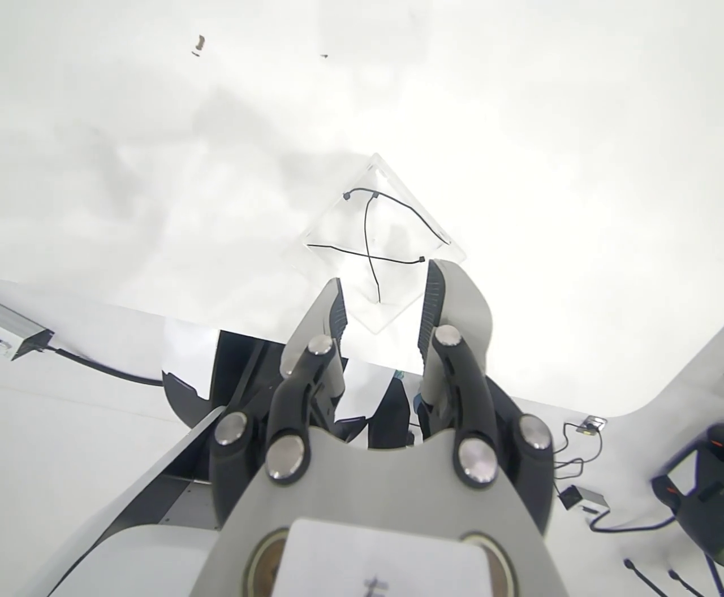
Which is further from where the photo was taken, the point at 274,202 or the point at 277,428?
the point at 274,202

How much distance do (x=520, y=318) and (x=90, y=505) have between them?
237.5cm

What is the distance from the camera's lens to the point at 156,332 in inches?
37.91

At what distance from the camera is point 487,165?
19.4 cm

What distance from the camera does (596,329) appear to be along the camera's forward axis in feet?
0.857

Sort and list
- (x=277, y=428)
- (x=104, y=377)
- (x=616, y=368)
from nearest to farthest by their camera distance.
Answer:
(x=277, y=428) → (x=616, y=368) → (x=104, y=377)

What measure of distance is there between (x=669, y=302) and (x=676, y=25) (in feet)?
0.753

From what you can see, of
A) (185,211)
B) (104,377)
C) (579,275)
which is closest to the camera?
(185,211)

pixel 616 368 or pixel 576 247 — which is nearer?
pixel 576 247

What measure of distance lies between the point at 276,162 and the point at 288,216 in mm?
40

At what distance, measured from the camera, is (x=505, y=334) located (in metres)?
0.260

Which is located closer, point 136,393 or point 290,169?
point 290,169

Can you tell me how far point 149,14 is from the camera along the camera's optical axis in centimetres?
15.2

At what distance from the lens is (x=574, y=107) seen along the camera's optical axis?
0.594 ft

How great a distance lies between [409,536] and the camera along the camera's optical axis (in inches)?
1.94

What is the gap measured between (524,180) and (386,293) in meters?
0.147

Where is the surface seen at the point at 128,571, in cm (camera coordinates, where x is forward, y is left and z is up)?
(21.5, 22.4, -25.6)

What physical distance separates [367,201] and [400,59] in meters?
0.094

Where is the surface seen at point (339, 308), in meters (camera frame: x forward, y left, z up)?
(0.113, 0.020, -0.013)

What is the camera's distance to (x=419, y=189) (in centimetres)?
19.9

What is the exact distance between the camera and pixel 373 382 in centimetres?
70.1

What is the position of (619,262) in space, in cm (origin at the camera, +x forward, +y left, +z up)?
(23.2, -21.7, 1.5)

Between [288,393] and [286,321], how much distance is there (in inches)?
7.16
